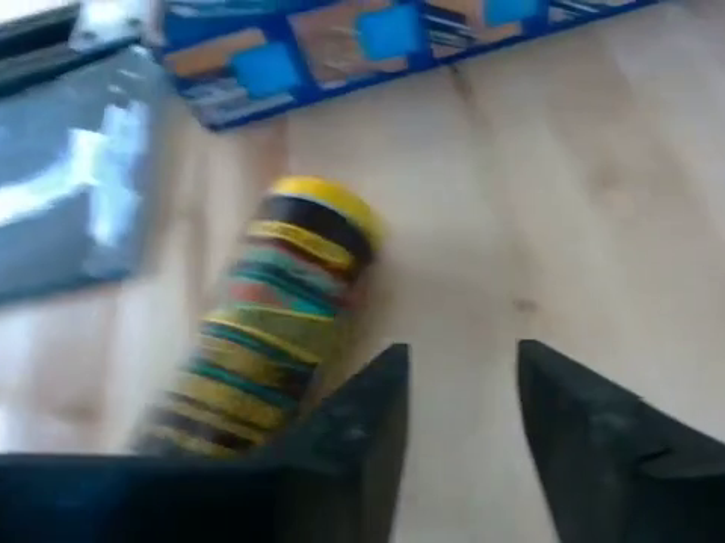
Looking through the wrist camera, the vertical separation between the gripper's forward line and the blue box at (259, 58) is 0.075 m up.
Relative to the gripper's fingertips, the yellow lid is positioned 0.048 m left, 0.024 m up and 0.082 m forward.
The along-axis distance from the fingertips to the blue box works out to 0.173 m.
